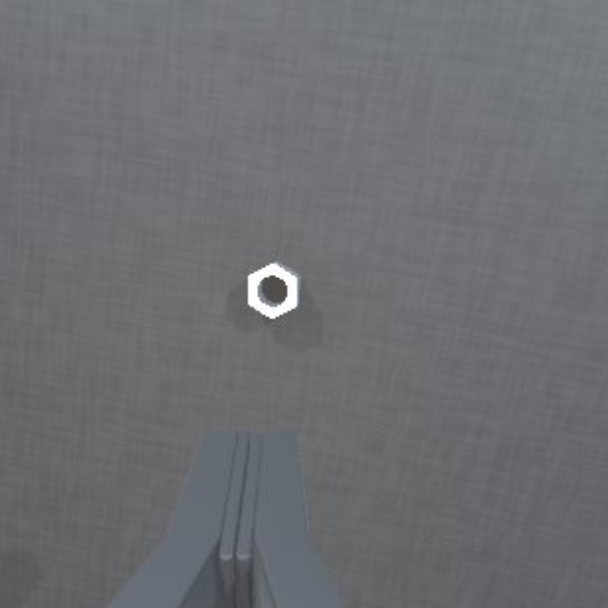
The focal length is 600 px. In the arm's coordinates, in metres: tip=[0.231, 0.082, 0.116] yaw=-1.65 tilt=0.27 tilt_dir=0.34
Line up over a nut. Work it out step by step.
Nut: at (258, 296)
Spot straight below the gripper: (305, 345)
Error right in the picture: about -0.014 m
Error up in the picture: about 0.018 m
Picture right, in the arm's axes = (cos(yaw), sin(yaw)) = (cos(-1.65), sin(-1.65)) = (-0.079, -0.997)
Picture up, in the arm's axes = (-sin(yaw), cos(yaw)) = (0.997, -0.079)
Move = error right * picture right + error up * picture up = -0.014 * (-0.079, -0.997) + 0.018 * (0.997, -0.079) = (0.019, 0.013) m
Target = tip + move = (0.231, 0.082) + (0.019, 0.013) = (0.250, 0.095) m
Length of the move = sqrt(0.019^2 + 0.013^2) = 0.023 m
Already lined up (within 0.02 m)? 0.023 >= 0.02, so no
